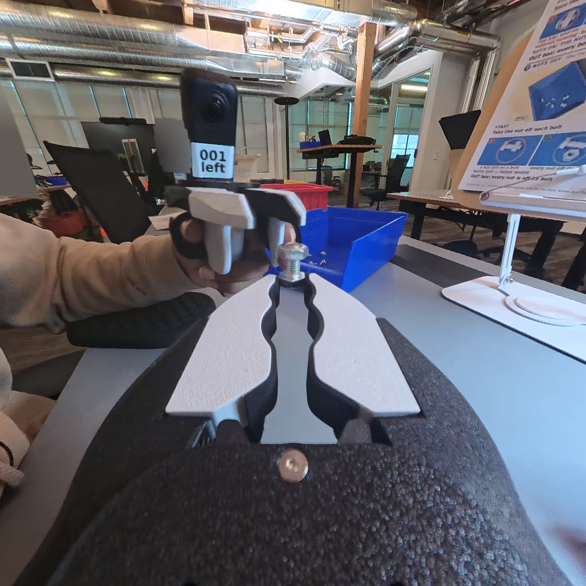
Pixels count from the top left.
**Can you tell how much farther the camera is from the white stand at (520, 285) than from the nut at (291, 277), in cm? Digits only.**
31.6

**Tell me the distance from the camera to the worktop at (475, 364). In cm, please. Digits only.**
27.6

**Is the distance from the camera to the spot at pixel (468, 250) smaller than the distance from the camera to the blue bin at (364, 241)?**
No

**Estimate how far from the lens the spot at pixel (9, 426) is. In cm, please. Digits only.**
19.4

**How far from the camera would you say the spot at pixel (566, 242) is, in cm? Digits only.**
316.8

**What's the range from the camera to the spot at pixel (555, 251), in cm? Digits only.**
290.0

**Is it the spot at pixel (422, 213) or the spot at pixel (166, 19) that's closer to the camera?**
spot at pixel (422, 213)

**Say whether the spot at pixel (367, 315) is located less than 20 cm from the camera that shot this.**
Yes

